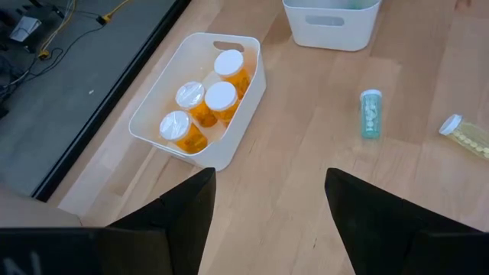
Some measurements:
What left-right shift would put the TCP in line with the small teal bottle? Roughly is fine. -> 158 millimetres right
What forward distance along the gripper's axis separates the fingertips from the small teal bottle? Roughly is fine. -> 238 millimetres
